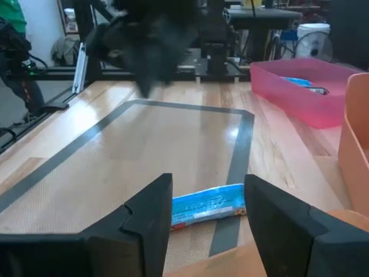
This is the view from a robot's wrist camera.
The range from the camera to the bar at pixel [208, 207] is 272 mm.
